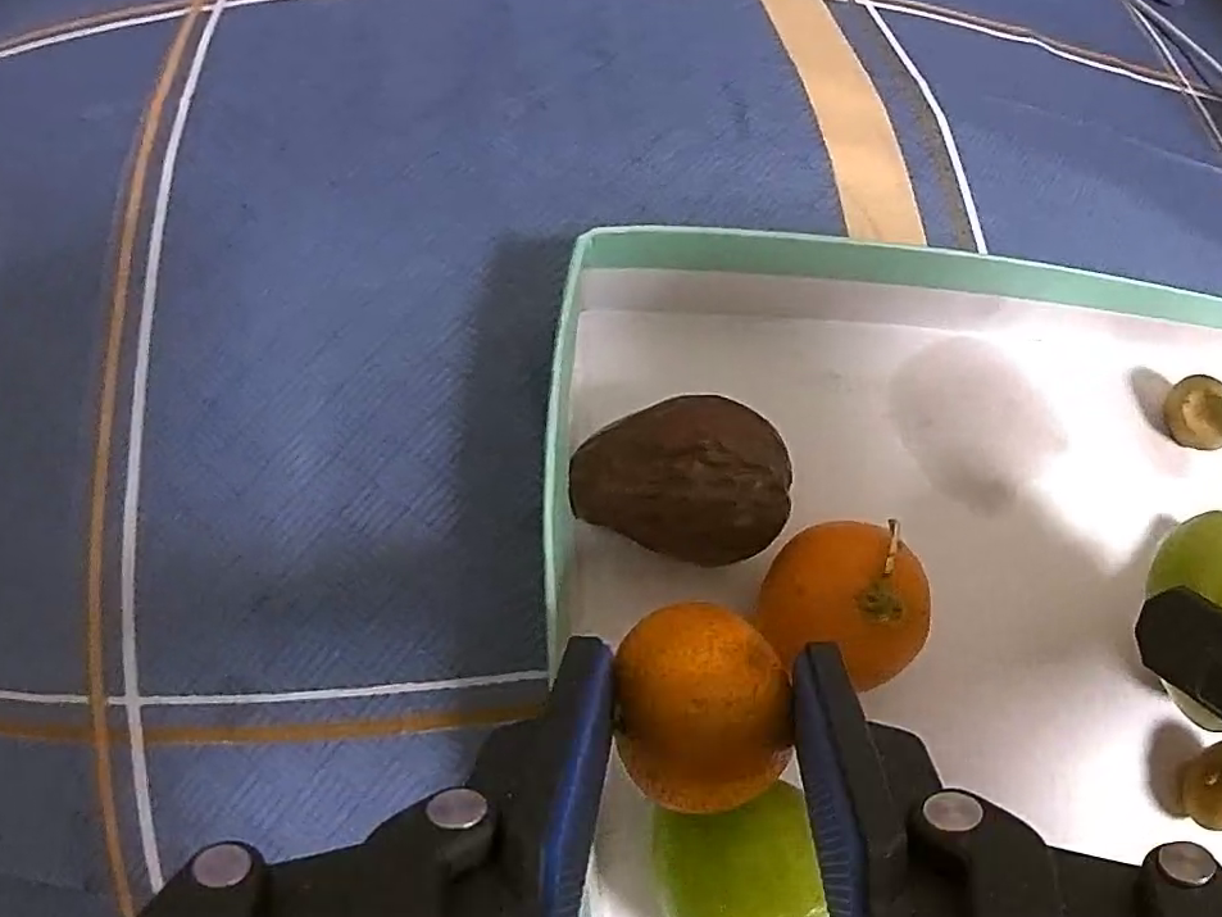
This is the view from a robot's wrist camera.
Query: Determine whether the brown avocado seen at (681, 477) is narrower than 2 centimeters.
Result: No
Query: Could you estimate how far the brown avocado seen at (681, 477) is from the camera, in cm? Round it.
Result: I'd say 15 centimeters.
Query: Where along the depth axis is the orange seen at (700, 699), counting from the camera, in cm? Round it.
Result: The orange seen at (700, 699) sits about 11 centimeters away.
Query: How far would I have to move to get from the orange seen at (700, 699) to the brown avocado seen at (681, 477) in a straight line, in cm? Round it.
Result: Around 5 centimeters, point to point.
